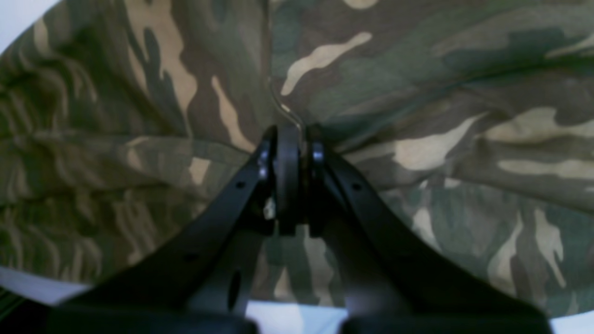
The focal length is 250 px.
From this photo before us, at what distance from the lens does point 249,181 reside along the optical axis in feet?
0.274

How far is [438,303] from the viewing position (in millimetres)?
46

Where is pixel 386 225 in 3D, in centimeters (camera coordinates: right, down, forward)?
(2.3, 1.5, 6.6)

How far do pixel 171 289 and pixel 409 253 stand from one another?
50 millimetres

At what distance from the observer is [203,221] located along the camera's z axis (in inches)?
2.64

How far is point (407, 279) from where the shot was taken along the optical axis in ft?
0.167

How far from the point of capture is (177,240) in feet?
0.198

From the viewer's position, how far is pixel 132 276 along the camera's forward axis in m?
0.050

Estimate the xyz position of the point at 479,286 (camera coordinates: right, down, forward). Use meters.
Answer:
(0.036, 0.024, 0.050)

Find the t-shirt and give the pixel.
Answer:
(416, 93)

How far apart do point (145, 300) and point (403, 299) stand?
0.156 ft

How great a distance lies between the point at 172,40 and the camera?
13.6 cm

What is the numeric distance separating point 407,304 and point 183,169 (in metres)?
0.140

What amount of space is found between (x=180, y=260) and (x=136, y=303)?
1.1 cm

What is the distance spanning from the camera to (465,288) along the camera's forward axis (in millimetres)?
49
